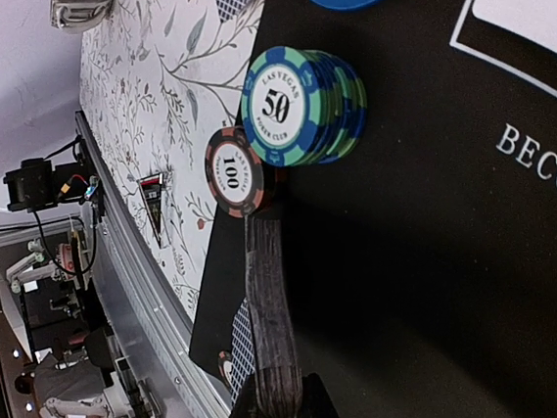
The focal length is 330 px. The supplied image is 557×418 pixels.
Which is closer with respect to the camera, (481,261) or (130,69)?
(481,261)

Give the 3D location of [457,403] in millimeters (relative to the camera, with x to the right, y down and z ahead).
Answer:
(61, 66, 89)

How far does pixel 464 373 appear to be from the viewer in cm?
8.6

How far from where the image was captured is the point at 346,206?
0.377 ft

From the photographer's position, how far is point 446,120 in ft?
0.266

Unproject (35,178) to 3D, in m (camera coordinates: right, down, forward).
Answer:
(-0.390, -0.051, 0.438)

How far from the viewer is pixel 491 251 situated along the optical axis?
0.077 m

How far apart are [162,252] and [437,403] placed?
0.249 meters

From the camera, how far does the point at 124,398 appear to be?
878 millimetres

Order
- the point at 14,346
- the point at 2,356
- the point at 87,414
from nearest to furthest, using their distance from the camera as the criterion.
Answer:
the point at 87,414 → the point at 2,356 → the point at 14,346

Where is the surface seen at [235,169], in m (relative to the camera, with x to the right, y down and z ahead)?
(-0.018, -0.017, 0.140)

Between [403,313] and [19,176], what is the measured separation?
56.8 cm

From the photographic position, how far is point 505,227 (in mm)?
73

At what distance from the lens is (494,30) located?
0.064 meters

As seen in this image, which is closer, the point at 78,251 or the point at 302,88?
the point at 302,88

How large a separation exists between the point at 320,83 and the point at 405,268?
2.46 inches

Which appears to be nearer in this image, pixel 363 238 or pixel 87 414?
pixel 363 238

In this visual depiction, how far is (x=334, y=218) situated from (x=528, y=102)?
7.7cm

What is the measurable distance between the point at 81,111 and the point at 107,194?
1.023 feet

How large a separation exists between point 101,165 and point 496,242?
0.504 m

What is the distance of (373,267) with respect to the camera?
11.0 centimetres

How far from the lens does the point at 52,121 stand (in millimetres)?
620

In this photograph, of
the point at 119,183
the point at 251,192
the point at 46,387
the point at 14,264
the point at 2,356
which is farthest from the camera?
the point at 2,356
